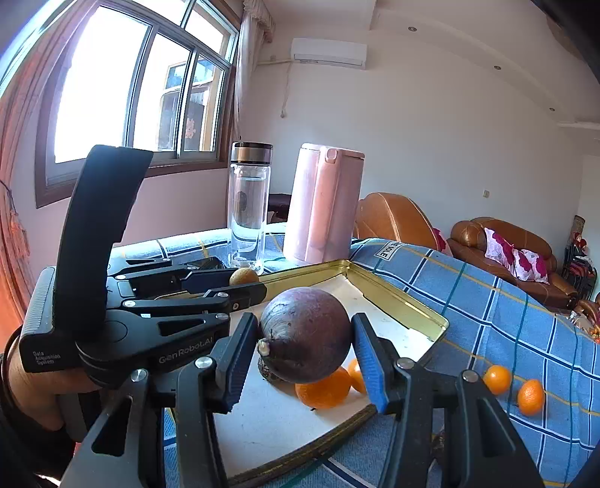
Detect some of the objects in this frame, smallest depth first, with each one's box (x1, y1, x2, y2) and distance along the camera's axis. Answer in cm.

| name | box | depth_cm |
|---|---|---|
| round brown fruit | [257, 287, 352, 384] | 9.6 |
| small orange fruit | [295, 367, 352, 409] | 15.4 |
| small orange fruit | [348, 358, 366, 395] | 17.6 |
| round brown fruit | [229, 268, 260, 286] | 18.2 |
| clear glass bottle | [228, 142, 273, 274] | 31.5 |
| pink plastic pitcher | [284, 144, 364, 265] | 32.3 |
| brown leather sofa | [353, 193, 440, 251] | 126.3 |
| pink and white pillow | [433, 228, 453, 257] | 169.9 |

